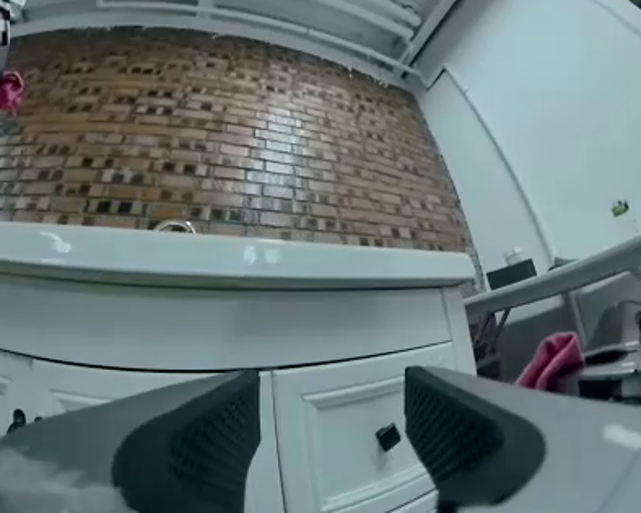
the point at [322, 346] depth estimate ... 30 centimetres
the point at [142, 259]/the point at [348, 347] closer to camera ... the point at [142, 259]
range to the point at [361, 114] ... 132 centimetres
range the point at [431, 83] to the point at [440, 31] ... 50 centimetres
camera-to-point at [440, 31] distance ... 138 centimetres
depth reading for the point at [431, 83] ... 152 centimetres
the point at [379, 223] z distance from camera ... 105 centimetres
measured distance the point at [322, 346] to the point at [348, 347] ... 4 centimetres
